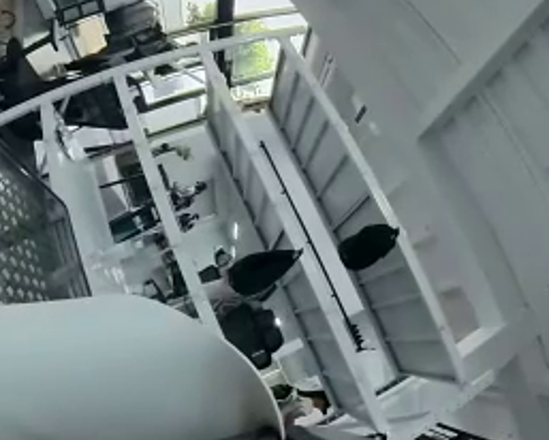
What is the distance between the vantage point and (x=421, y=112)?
78.25 inches

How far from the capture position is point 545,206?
1.460 m

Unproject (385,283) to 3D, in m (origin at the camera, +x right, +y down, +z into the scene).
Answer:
(0.540, 0.299, 1.492)

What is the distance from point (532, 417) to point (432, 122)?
81.89 inches

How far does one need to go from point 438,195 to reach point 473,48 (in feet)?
2.919

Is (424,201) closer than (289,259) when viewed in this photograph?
No

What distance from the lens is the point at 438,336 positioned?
1.176 meters

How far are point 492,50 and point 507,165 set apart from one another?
0.666 metres

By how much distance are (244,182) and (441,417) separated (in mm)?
1424

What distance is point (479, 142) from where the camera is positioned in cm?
174.6

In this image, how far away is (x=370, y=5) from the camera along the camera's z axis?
207.9 cm

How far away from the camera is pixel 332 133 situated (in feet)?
4.872

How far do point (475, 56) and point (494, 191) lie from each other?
0.807m

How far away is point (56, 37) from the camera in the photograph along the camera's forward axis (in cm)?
140.3

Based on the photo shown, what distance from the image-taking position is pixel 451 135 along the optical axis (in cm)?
191.8

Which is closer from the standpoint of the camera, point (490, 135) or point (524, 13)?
point (524, 13)

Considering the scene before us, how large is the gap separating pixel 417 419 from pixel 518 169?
1.438 m

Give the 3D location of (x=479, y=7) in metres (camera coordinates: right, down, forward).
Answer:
(1.068, -1.154, 1.410)

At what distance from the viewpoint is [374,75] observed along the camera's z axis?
2183mm

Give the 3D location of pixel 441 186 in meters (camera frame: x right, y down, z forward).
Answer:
(1.043, -0.225, 1.907)
